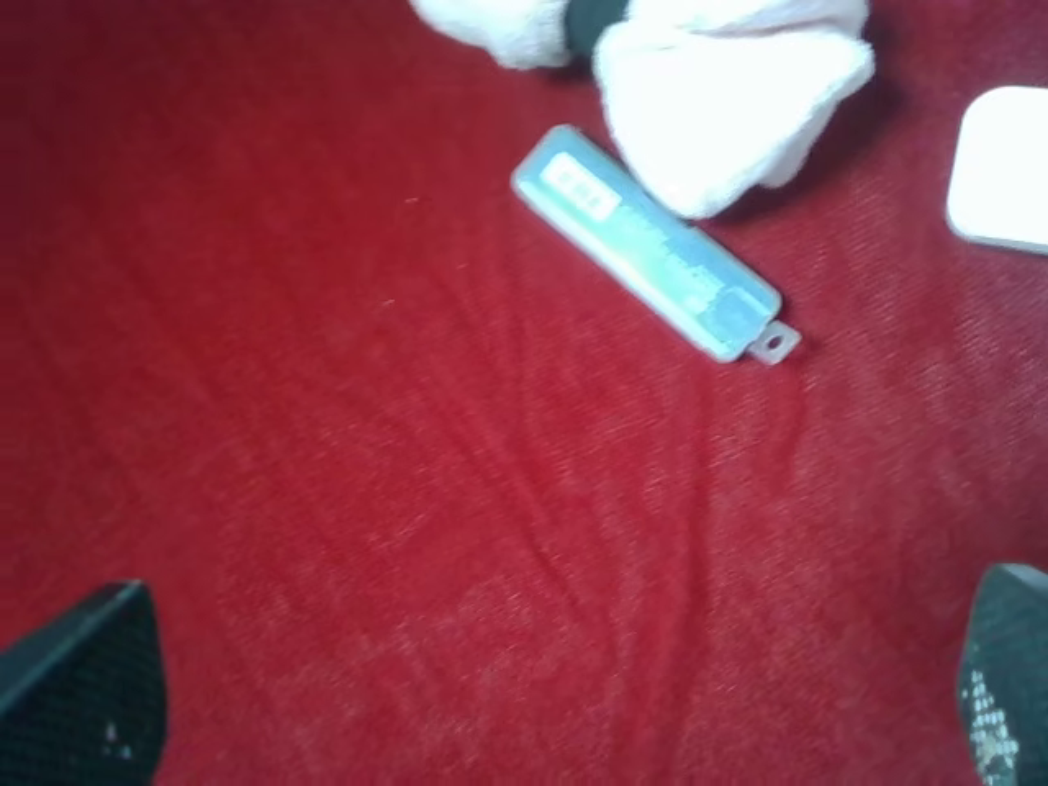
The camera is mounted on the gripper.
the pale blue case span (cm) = 14.3
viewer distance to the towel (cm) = 37.2
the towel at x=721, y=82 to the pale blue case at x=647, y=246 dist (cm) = 7.6
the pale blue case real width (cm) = 3.7
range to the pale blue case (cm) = 42.3
